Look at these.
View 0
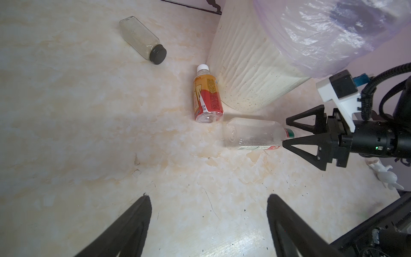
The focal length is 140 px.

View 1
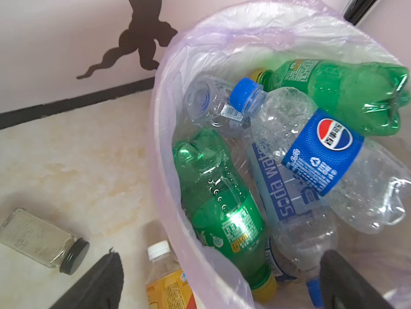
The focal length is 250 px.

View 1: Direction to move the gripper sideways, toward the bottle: right.
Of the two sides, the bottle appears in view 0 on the left.
